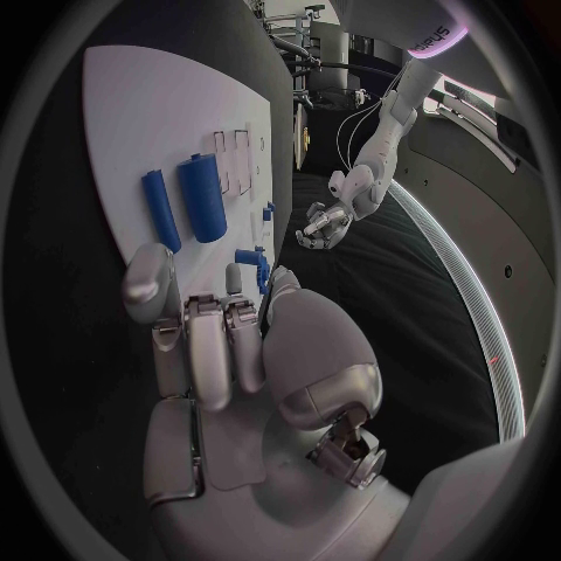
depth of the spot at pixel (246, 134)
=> 171 millimeters
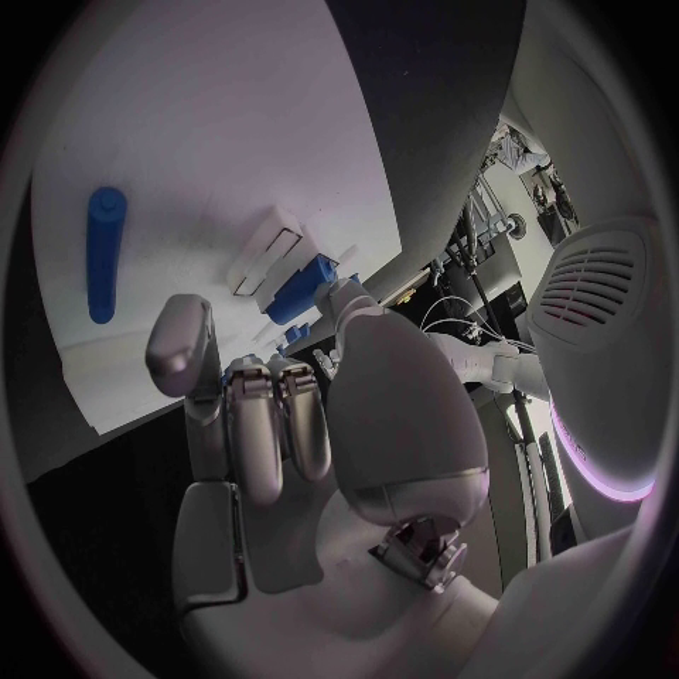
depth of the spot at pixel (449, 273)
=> 1337 millimeters
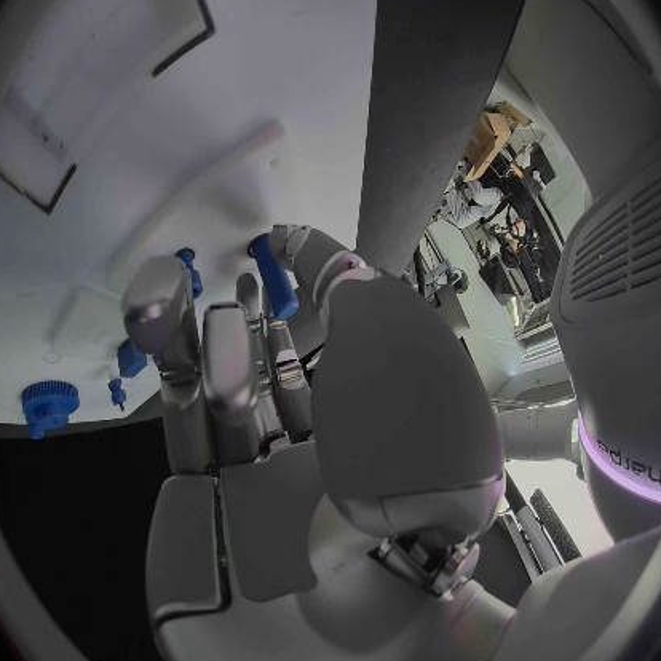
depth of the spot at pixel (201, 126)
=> 59 millimeters
